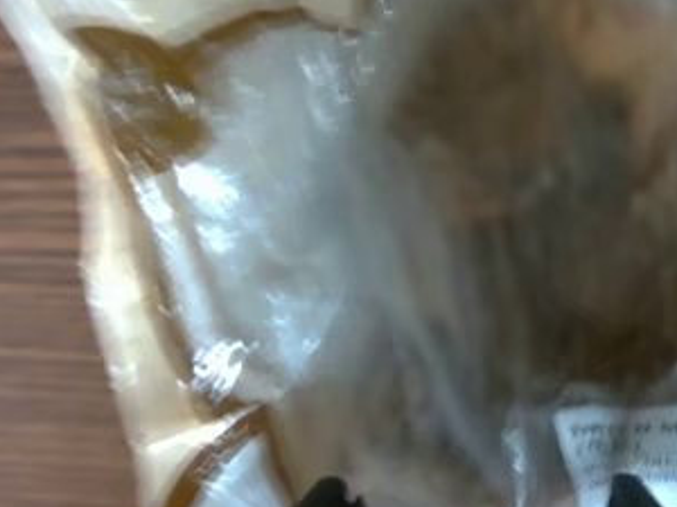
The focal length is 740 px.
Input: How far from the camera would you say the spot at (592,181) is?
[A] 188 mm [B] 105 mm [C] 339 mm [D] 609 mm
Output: [B] 105 mm
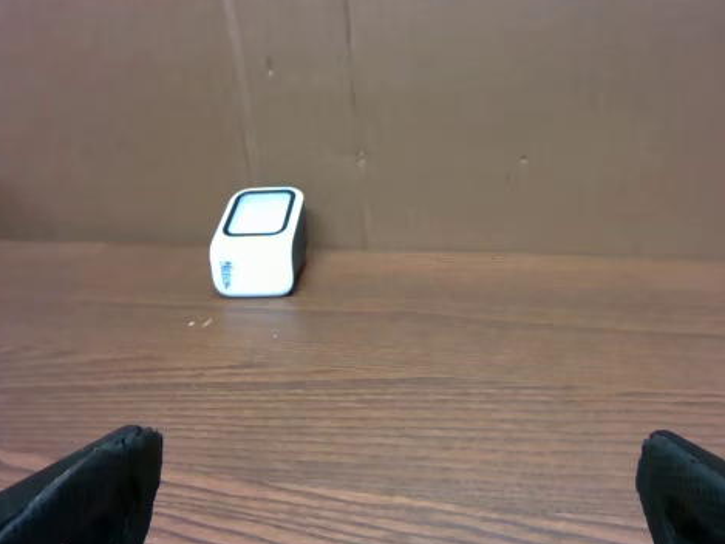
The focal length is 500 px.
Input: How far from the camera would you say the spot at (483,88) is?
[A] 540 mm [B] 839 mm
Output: [A] 540 mm
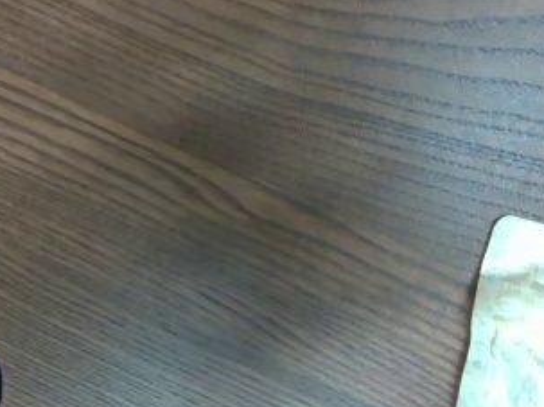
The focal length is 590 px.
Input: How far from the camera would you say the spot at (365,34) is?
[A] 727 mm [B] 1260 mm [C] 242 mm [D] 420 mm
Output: [C] 242 mm
